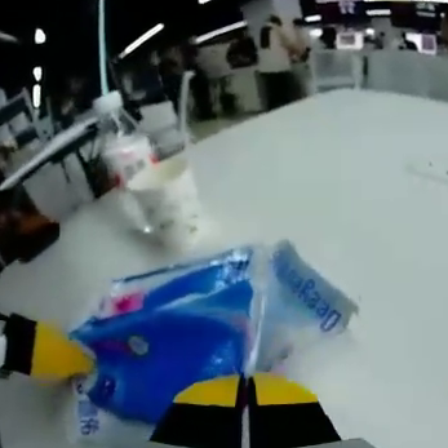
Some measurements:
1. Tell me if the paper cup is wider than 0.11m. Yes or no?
no
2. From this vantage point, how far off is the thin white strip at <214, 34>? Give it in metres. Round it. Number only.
3.2
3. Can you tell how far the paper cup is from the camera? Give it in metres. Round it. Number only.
0.2
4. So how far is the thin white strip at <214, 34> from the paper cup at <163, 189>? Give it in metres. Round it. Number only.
4.4
